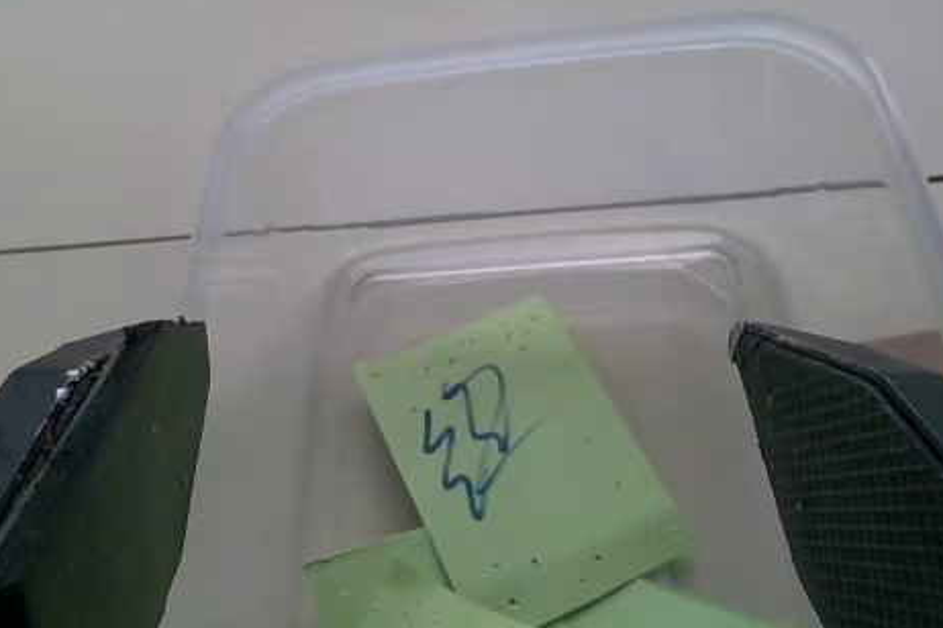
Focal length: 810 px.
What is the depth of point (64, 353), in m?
0.080
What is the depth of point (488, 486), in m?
0.176
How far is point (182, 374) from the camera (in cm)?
9.2
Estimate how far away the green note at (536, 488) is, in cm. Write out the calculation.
True span ≈ 6.8 cm
Edges: (463, 329), (589, 601)
Span in the image = sqrt((589 - 463)^2 + (601 - 329)^2) = 300 px
Depth = focal length * true span / span in the image = 810 * 6.8 / 300 = 18.4 cm
